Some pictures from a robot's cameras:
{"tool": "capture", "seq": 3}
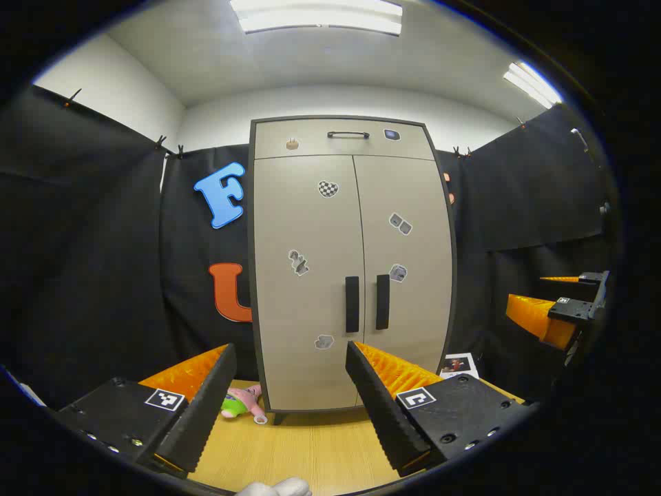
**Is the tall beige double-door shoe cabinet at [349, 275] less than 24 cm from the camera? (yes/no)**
No.

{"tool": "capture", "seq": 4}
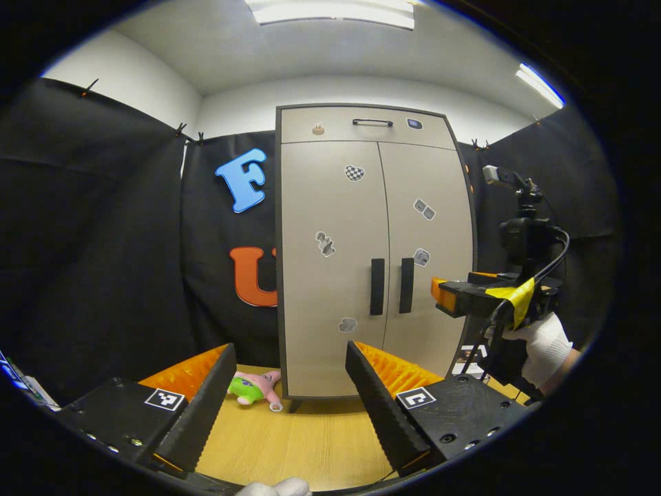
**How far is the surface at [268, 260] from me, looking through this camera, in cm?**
90.1

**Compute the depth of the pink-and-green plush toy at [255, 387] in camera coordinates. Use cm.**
59.2

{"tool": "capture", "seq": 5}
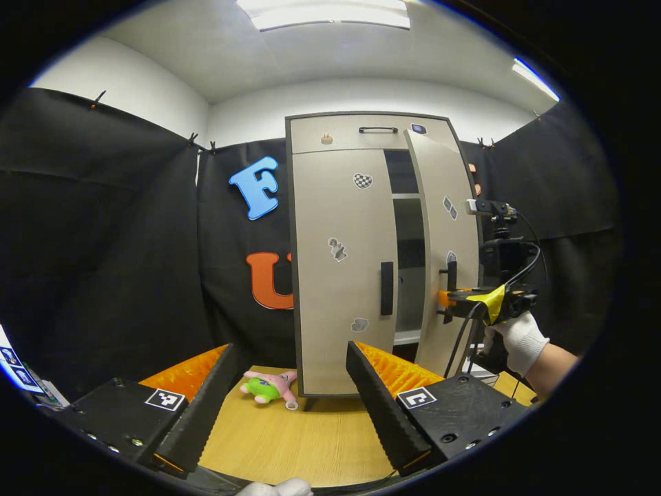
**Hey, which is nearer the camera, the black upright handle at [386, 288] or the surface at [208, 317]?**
black upright handle at [386, 288]

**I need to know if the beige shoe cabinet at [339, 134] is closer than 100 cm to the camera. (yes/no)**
Yes.

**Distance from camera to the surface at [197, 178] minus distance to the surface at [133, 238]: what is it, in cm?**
34.9

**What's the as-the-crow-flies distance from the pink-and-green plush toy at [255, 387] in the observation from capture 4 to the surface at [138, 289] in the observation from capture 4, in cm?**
60.1

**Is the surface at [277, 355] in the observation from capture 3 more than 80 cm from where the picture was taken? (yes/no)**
No.

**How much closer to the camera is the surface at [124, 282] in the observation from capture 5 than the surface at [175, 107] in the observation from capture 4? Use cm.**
41.5

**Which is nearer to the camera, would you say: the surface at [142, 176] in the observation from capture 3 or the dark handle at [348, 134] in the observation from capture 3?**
dark handle at [348, 134] in the observation from capture 3

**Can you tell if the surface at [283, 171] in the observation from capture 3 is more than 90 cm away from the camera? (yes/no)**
No.

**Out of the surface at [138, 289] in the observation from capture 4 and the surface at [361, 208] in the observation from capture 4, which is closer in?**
surface at [361, 208] in the observation from capture 4

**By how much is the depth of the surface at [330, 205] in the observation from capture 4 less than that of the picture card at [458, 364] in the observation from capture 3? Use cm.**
19.5

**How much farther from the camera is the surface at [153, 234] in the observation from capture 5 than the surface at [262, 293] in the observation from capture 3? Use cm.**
20.8

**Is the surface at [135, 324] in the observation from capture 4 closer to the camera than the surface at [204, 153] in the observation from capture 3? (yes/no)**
Yes.

